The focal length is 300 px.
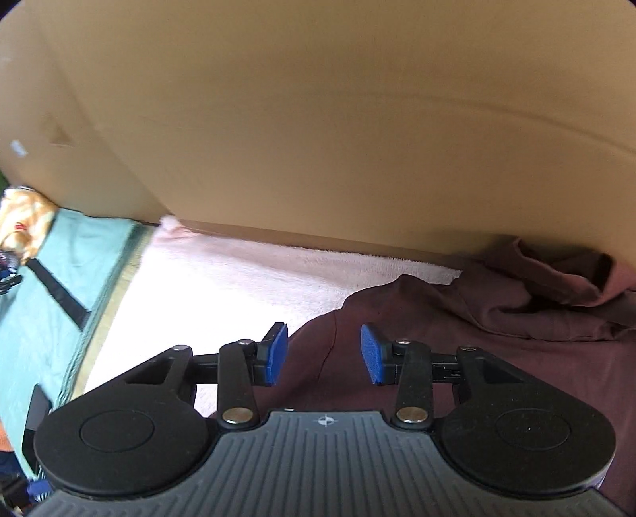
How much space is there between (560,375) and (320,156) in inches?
8.22

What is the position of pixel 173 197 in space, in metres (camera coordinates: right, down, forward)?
(-0.131, -0.059, 0.228)

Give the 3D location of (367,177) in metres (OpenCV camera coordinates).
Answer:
(0.020, -0.041, 0.133)

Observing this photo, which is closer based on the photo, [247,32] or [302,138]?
[247,32]

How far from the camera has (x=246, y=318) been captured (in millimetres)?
249

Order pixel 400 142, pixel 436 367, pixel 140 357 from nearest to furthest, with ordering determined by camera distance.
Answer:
pixel 436 367
pixel 400 142
pixel 140 357

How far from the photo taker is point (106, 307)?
1.034ft

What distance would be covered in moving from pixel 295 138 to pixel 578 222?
0.143 metres

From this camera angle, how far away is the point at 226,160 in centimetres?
15.4

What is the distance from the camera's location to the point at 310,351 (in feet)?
0.582

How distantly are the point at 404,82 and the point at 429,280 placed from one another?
0.167 m

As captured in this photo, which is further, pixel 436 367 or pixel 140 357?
pixel 140 357

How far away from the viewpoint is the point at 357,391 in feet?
0.518

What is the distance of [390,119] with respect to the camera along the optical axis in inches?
3.86

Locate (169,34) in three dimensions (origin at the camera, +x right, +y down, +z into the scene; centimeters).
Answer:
(-6.3, -9.3, 8.0)

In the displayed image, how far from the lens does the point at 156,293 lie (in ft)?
0.944

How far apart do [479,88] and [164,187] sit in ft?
0.762

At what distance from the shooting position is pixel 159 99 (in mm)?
118

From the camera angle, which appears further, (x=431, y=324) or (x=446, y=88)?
(x=431, y=324)

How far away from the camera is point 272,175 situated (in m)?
0.155

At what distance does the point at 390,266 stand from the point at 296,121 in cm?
15.4

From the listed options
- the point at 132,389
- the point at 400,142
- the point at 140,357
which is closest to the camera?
the point at 132,389

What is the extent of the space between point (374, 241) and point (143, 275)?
274mm
